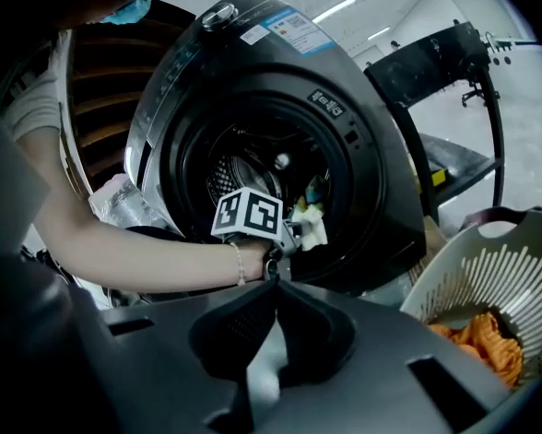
> the spot at (249, 170) further from lens than the spot at (233, 225)
yes
> What's the distance between the spot at (289, 104) and the spot at (233, 225)? Answer in centimetres. Number only.
20.1
> The spot at (363, 116) is it farther from camera than the spot at (158, 224)?
no
> Which is at less depth: the spot at (398, 222) or the spot at (224, 250)?
spot at (224, 250)
